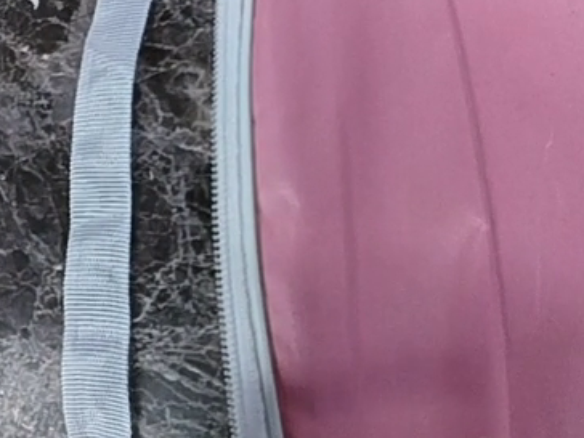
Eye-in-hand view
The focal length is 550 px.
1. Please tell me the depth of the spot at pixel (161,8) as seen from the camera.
It's roughly 148 mm from the lens.
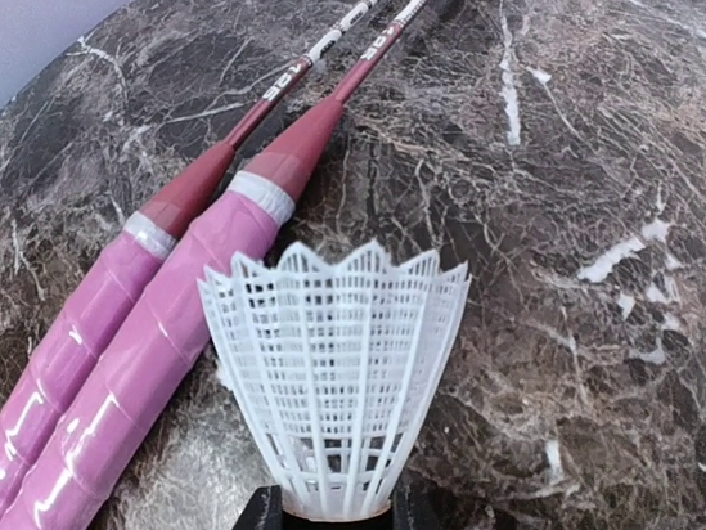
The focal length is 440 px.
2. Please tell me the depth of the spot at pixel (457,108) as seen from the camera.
It's roughly 159 mm from the lens.
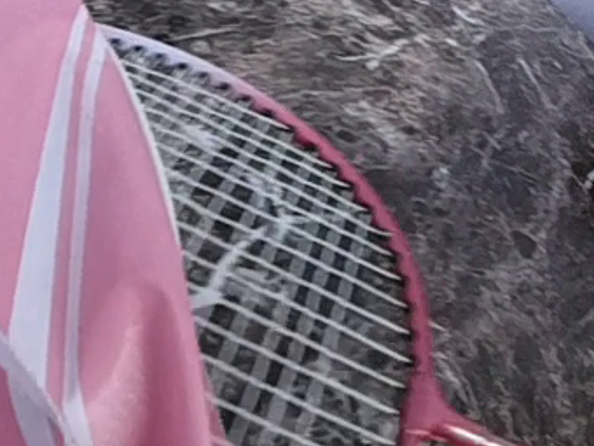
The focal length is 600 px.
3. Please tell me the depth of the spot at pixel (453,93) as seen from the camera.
It's roughly 331 mm from the lens.
